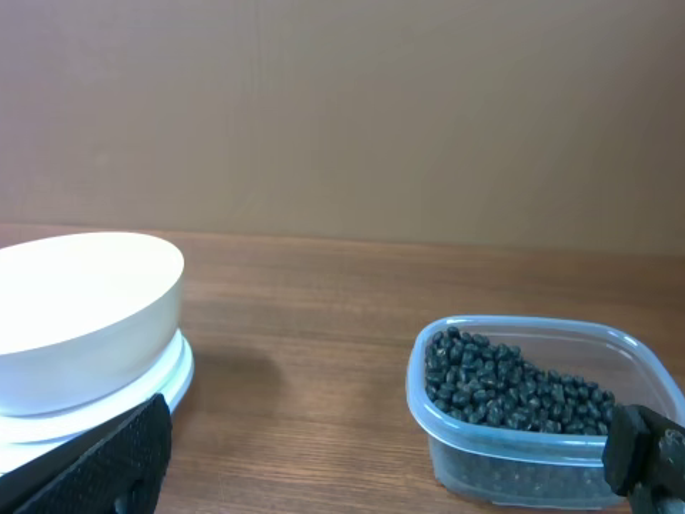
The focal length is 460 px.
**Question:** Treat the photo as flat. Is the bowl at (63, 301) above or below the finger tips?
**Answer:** Above

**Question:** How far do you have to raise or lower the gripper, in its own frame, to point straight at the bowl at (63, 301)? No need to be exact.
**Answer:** 12 centimetres down

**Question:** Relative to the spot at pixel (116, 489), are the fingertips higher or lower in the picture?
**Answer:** Higher

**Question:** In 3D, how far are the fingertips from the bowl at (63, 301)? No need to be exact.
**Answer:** Roughly 39 centimetres

